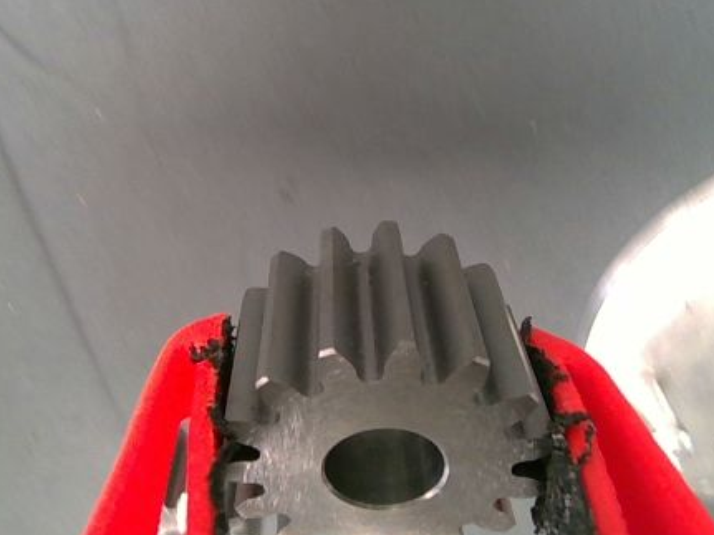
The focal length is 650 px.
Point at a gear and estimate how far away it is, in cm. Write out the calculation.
Location: (386, 400)
Endpoints: (226, 402), (536, 384)
Size in the image = √((536 − 226)² + (402 − 384)²) = 311 px
Physical size ≈ 3.6 cm
Distance = focal length × physical size / size in the image = 650 × 3.6 / 311 = 7.5 cm
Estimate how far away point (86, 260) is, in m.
0.195
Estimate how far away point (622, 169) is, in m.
0.178
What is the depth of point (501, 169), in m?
0.179
